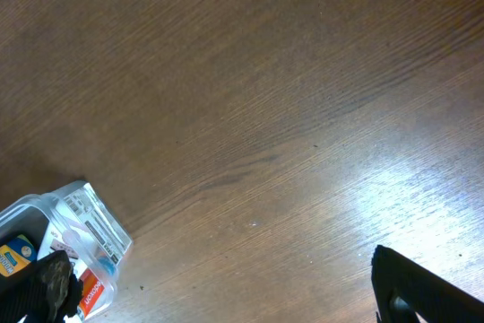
[request] How far to go forward till I'm level with the container near column 71, row 207? Measure in millimetres. No need to be exact.
[reply] 180 millimeters.
[request] Left or right of the gripper: the container near column 71, row 207?
[reply] Left.
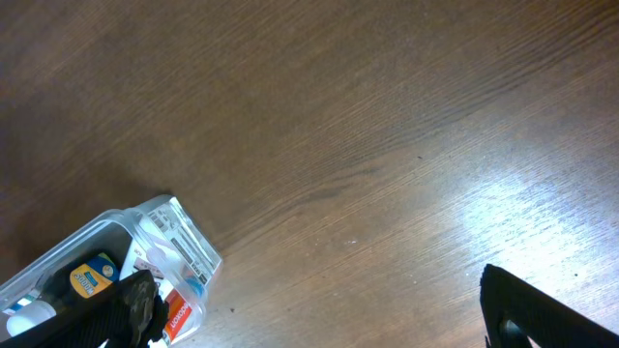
[request] How far to go forward till I'm level with the container near column 156, row 223? Measure in millimetres. No need to be exact.
[reply] 180 millimeters.
[request] Left or right of the gripper: the container near column 156, row 223?
[reply] Left.
